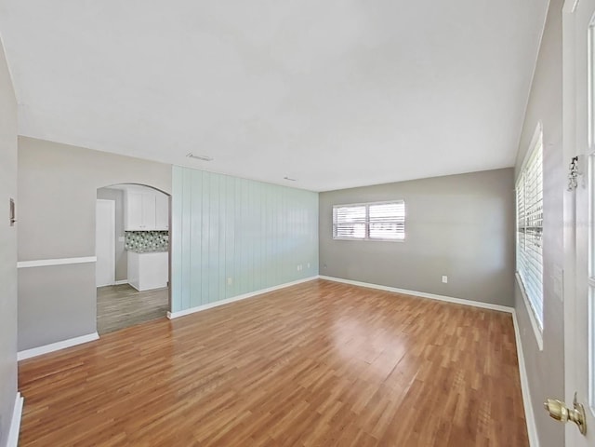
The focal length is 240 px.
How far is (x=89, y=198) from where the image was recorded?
3.01 metres

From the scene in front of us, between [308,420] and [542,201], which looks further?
[308,420]

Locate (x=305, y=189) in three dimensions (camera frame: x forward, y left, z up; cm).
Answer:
(605, -20, 84)

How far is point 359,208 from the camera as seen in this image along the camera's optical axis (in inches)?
226

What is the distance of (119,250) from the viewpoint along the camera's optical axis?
5992mm

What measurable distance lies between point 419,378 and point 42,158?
450 centimetres

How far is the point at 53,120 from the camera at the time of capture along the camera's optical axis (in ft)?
7.28

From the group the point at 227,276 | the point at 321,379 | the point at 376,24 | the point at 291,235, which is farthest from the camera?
the point at 291,235

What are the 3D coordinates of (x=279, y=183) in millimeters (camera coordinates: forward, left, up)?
(5301, 392, 855)

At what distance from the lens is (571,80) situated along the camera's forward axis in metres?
0.63

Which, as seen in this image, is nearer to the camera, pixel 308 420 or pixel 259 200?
pixel 308 420

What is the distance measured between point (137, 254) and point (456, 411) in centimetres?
592

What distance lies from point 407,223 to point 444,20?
4.21m

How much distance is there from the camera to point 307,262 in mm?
6188

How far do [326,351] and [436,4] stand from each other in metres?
2.88

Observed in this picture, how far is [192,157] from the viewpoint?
3383 mm

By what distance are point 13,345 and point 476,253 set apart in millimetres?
5575

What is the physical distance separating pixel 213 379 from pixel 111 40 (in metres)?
2.55

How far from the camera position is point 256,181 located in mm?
4938

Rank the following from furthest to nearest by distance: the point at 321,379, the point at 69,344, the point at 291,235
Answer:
the point at 291,235, the point at 69,344, the point at 321,379

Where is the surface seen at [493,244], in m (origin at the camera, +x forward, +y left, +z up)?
(4.00, -3.19, -0.34)

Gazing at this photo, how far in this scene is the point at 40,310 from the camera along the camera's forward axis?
8.79 ft

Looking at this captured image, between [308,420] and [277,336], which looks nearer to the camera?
[308,420]
